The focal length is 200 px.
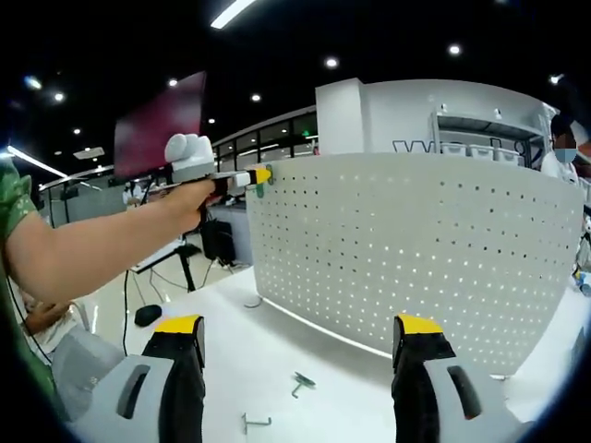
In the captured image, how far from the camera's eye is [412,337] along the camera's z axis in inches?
2.80

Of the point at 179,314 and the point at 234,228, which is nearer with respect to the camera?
the point at 179,314

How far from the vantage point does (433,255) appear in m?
0.225

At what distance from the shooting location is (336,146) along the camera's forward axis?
2.519m

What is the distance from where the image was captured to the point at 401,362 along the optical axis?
0.062 meters

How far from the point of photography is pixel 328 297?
1.215ft

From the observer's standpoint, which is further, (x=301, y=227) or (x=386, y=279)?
(x=301, y=227)

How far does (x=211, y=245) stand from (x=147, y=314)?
2378 millimetres

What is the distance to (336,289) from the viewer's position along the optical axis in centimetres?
35.3

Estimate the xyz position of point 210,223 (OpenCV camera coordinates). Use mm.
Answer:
(-1241, -64, 2529)

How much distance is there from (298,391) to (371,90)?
3196 mm

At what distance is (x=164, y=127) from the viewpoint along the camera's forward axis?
0.522 metres

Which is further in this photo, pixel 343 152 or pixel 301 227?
pixel 343 152

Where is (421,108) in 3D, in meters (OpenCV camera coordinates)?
(1.626, -1.594, 1.840)

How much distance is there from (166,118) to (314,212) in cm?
66.1

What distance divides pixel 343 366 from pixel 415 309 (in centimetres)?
17.4

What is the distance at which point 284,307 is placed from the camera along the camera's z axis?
47.7 cm

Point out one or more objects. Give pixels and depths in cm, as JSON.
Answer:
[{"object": "white tabletop", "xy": [277, 351], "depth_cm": 34.8}]
